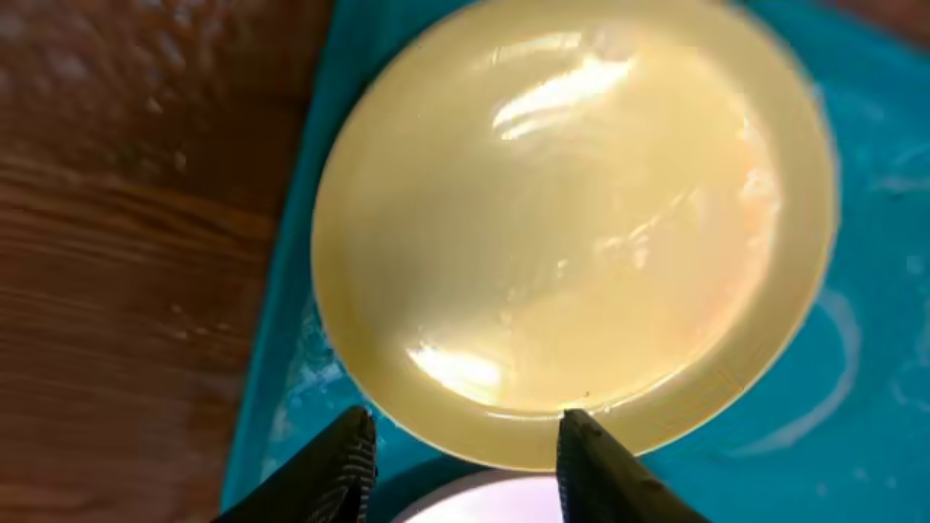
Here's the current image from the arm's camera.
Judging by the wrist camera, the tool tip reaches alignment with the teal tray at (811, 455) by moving down.
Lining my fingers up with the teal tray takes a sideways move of 179 millimetres to the right.
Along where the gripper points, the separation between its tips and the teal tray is 103 millimetres.
